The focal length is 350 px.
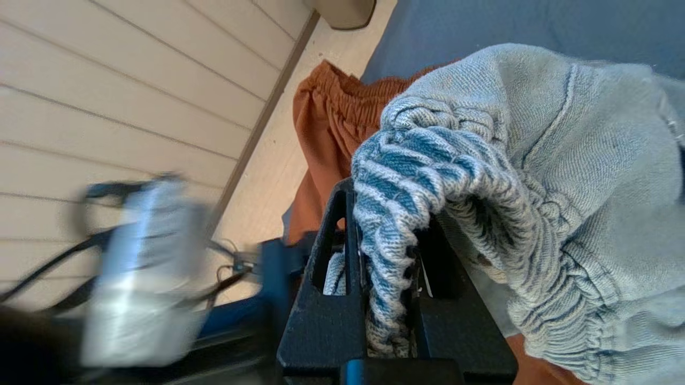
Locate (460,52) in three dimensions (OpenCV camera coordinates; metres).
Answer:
(0.148, -0.182, 0.435)

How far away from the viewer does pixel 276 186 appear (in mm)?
1545

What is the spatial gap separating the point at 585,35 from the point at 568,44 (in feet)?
0.055

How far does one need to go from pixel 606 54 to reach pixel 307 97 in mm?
367

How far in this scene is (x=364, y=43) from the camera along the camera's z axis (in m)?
1.377

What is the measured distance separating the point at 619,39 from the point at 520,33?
9.6cm

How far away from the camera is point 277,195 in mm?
1528

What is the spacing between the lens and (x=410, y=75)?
470mm

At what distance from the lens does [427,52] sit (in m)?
0.462

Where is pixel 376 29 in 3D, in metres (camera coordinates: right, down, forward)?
(0.129, -0.655, 1.356)

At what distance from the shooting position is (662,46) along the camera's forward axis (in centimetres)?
32.8

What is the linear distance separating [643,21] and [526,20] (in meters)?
0.108

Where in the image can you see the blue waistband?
(396, 176)

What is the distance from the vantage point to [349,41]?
4.667ft

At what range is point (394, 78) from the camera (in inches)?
18.92
